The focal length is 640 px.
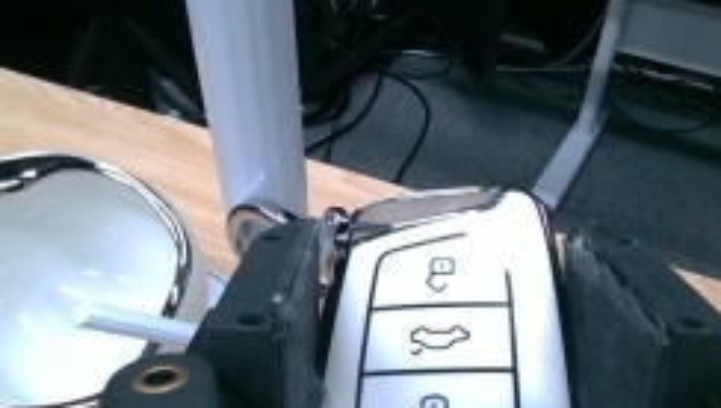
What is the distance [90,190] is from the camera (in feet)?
1.02

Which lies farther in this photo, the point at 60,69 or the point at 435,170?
the point at 435,170

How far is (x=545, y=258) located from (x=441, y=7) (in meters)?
1.88

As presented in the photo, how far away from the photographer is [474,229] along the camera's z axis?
10.2 cm

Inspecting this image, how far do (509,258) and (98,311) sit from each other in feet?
0.40

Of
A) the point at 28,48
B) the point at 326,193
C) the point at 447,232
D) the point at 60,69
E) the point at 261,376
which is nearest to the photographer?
the point at 261,376

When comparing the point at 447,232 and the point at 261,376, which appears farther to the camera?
the point at 447,232

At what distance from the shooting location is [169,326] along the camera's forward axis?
0.18m

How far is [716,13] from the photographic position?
4.540 feet

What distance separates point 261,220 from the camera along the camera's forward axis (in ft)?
0.47

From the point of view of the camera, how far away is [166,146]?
0.53 metres

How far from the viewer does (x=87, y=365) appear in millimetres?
334

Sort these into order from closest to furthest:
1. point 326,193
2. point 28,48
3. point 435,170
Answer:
point 326,193
point 28,48
point 435,170

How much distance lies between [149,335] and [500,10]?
61.29 inches

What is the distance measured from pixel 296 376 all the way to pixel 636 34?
63.00 inches

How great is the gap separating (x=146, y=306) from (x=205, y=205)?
0.14 meters

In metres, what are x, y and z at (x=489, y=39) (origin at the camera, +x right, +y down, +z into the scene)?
(0.336, -0.424, 1.688)

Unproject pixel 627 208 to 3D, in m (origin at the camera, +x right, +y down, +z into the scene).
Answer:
(0.620, 0.011, 1.461)

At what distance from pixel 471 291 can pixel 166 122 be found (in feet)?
1.65

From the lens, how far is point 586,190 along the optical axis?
1.51 m

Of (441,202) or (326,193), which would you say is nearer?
(441,202)

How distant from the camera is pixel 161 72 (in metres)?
1.56

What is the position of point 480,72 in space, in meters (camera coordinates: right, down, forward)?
(0.329, -0.357, 1.772)
